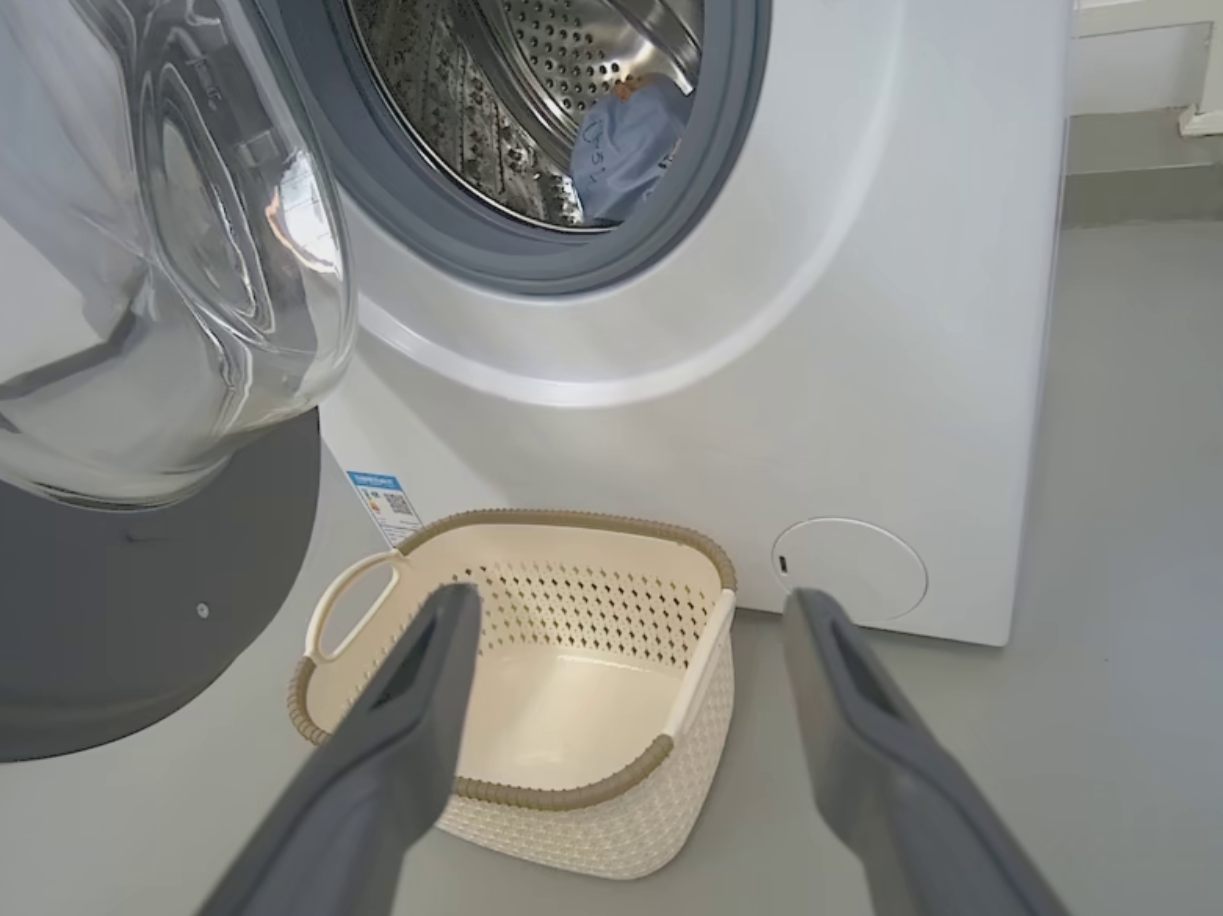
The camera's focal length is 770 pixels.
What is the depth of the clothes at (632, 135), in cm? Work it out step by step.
Physical size ≈ 10.8 cm
Opposite edges: (581, 203), (672, 82)
Apparent size = √((672 - 581)² + (203 - 82)²) = 151 px
Depth = focal length × physical size / apparent size = 770 × 10.8 / 151 = 55.1 cm
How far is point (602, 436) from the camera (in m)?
0.535
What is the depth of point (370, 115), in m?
0.514
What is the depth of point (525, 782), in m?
0.546
